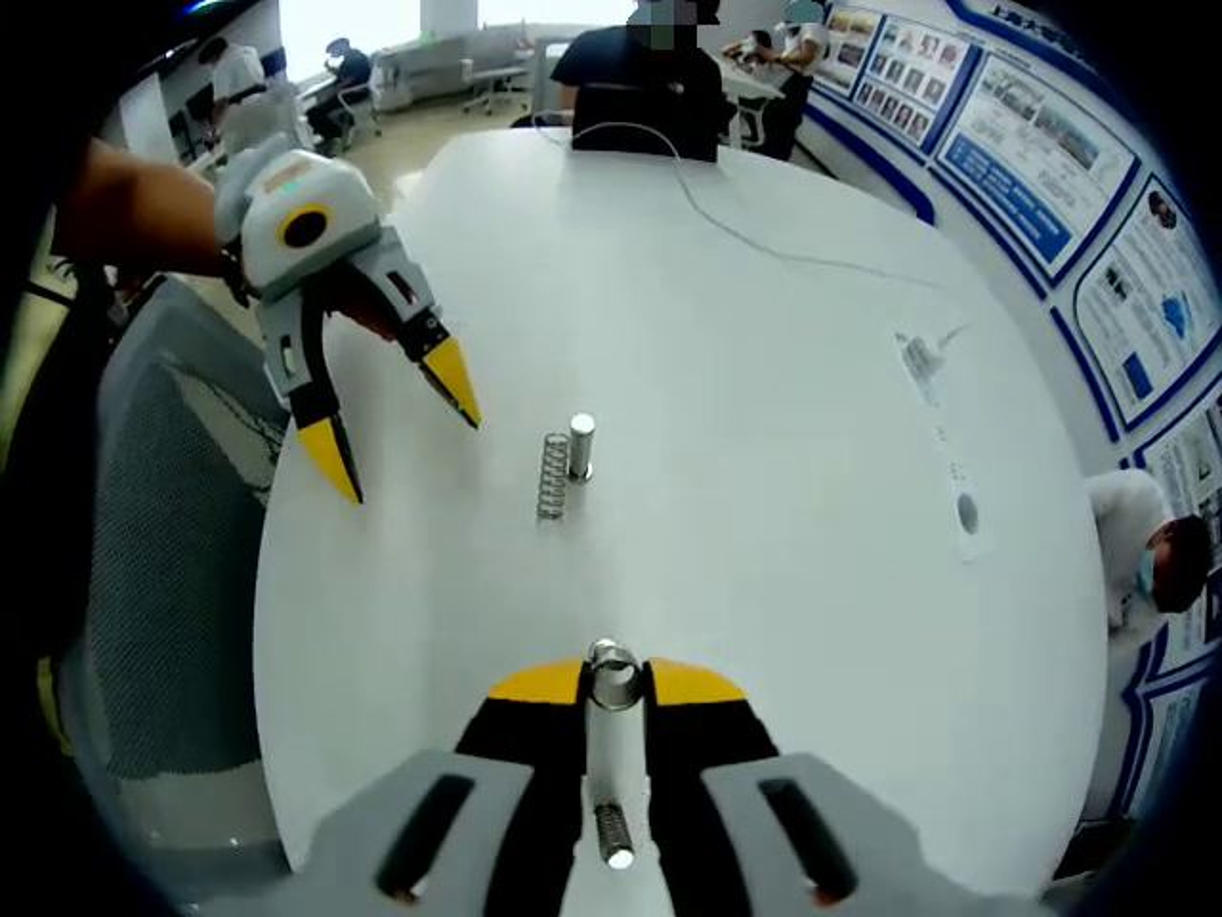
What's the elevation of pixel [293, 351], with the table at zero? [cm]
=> 9.8 centimetres
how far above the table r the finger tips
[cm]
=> 9.3 centimetres
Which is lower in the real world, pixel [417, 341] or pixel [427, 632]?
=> pixel [427, 632]
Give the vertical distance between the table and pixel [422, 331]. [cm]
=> 8.1 centimetres
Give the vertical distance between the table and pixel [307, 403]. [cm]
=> 8.2 centimetres
